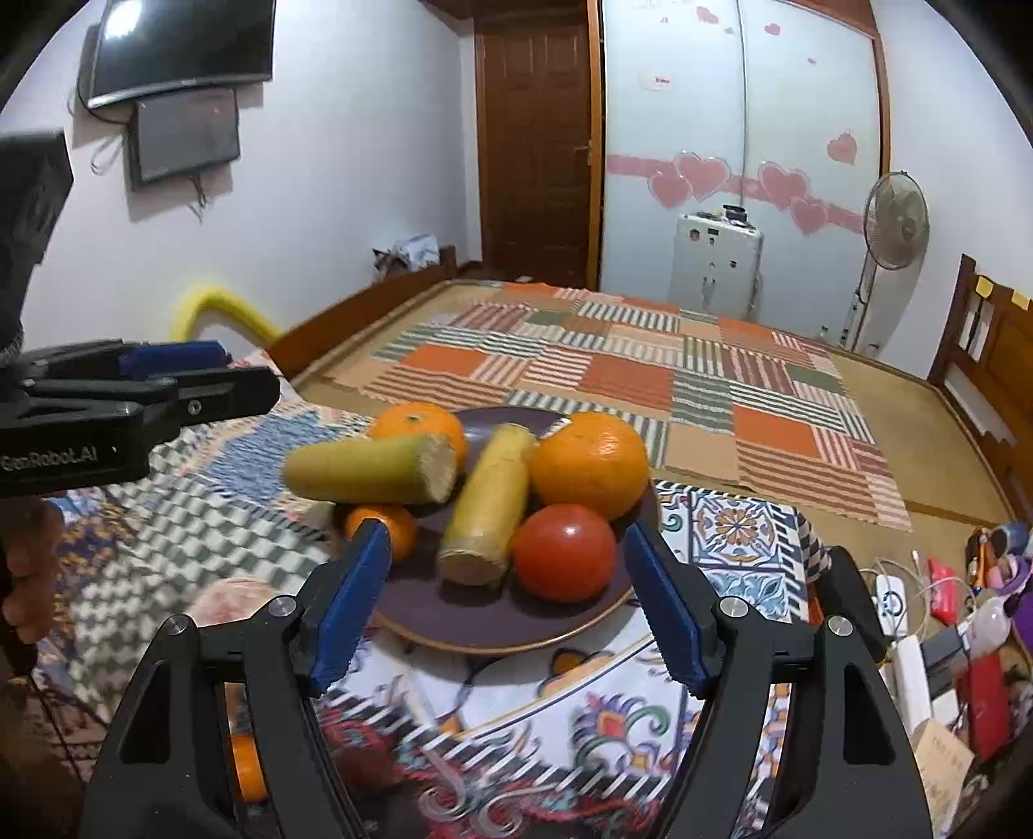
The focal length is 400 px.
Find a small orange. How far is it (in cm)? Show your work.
Pixel: (593, 461)
Endpoints: (536, 448), (649, 477)
Span in pixels = √((649 − 536)² + (477 − 448)²) = 117 px
Physical span ≈ 6.4 cm
Distance from the camera = focal length × physical span / span in pixels = 400 × 6.4 / 117 = 21.9 cm
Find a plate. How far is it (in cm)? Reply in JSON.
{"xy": [436, 613], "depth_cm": 17.9}
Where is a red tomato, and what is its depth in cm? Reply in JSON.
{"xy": [565, 548], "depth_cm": 16.8}
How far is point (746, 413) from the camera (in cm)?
66.4
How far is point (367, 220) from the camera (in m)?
1.69
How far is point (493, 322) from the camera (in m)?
1.01
